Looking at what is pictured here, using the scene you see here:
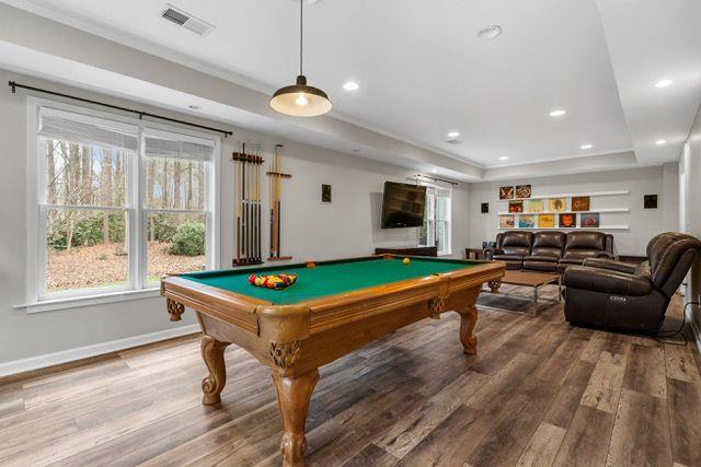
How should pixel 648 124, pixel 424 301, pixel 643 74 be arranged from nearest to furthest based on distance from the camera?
pixel 424 301 → pixel 643 74 → pixel 648 124

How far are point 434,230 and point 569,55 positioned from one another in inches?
202

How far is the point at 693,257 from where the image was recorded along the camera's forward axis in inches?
122

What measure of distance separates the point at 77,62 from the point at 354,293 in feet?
8.68

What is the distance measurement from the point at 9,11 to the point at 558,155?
25.5ft

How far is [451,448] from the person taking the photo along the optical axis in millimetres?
1693

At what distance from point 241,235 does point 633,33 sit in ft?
12.5

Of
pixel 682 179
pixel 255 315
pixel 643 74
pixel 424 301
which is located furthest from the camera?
pixel 682 179

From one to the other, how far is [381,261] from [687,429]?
233 centimetres

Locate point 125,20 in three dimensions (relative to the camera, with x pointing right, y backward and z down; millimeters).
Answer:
(-1602, -2410, -1520)

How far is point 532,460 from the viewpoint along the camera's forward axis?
1.60 m

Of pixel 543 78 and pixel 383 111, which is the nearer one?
pixel 543 78

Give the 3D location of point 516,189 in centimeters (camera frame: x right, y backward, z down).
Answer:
(392, -800, -103)

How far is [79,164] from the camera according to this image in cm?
302

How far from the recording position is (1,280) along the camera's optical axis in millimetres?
2588

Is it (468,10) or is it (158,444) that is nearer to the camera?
(158,444)

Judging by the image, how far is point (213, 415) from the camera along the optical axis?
201cm

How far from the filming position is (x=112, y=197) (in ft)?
10.5

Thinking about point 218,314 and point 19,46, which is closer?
point 218,314

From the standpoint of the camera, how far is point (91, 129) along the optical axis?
3.01m

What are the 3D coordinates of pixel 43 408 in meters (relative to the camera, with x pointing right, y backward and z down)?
(-1.90, -2.10, 1.09)

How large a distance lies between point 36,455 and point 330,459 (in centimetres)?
144

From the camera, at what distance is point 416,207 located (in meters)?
6.58
